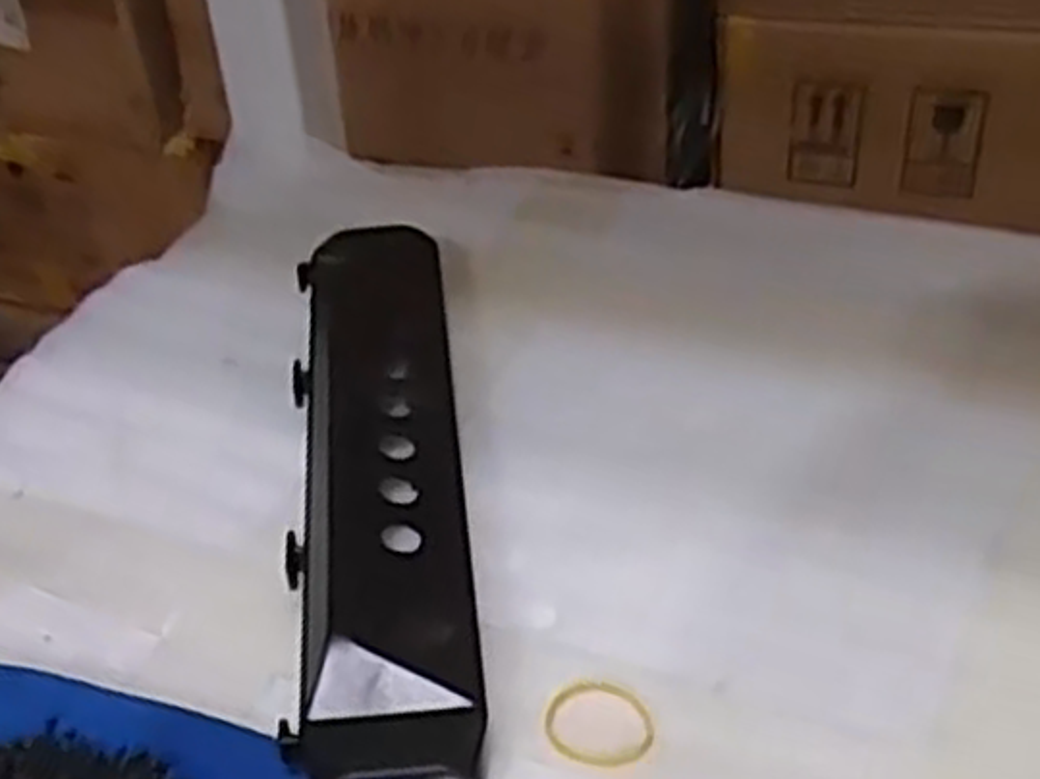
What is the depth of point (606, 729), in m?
0.385
